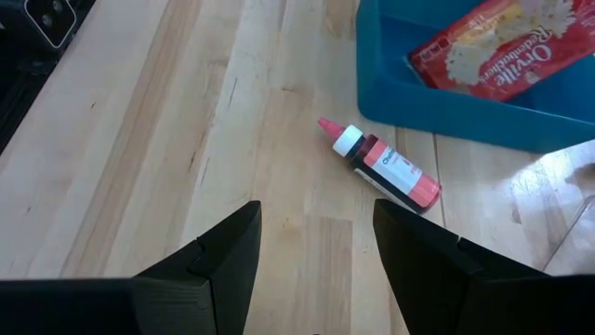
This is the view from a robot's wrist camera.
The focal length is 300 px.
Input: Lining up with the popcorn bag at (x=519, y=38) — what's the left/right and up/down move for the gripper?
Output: 20.7 centimeters right, then 6.9 centimeters up.
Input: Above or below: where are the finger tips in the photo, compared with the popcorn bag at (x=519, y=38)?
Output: Below.
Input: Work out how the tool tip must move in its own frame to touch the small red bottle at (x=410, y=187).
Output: 8.1 centimeters right, then 4.7 centimeters down, then 12.8 centimeters forward.
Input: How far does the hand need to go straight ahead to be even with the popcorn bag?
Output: 22.3 centimeters.
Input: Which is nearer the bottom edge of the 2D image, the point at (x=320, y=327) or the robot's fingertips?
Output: The point at (x=320, y=327).
